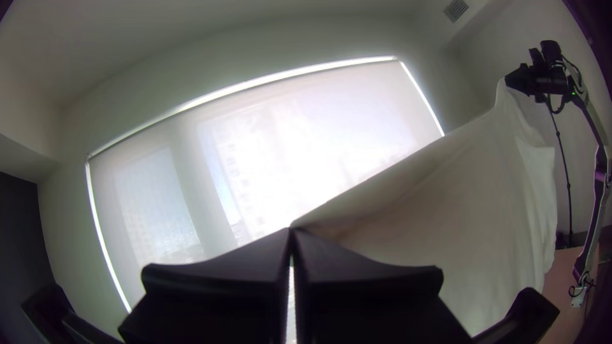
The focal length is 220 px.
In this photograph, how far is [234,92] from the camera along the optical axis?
0.929 meters

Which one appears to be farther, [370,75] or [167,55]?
[370,75]

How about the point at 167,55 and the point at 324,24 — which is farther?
the point at 324,24

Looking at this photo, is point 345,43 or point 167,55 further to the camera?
point 345,43

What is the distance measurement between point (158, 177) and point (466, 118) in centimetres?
191.4

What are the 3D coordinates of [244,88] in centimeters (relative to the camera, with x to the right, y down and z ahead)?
(-21.2, -40.2, 94.0)

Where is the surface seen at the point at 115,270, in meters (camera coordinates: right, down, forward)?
(-0.794, 0.428, 0.691)

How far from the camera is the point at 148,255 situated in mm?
743

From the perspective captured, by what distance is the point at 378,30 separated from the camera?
1179 mm

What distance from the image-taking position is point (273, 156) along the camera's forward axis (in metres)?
0.906

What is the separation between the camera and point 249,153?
0.892 m

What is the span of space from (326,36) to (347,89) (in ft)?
1.242

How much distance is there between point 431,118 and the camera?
1.109 m

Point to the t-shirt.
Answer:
(446, 216)

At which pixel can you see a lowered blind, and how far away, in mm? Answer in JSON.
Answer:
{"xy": [287, 140], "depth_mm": 928}

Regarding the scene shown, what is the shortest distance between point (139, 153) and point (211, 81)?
46.6 centimetres

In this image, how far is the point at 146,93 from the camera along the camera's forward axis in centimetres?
84.5

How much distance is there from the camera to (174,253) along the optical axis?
30.23 inches

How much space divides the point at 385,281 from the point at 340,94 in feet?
3.590
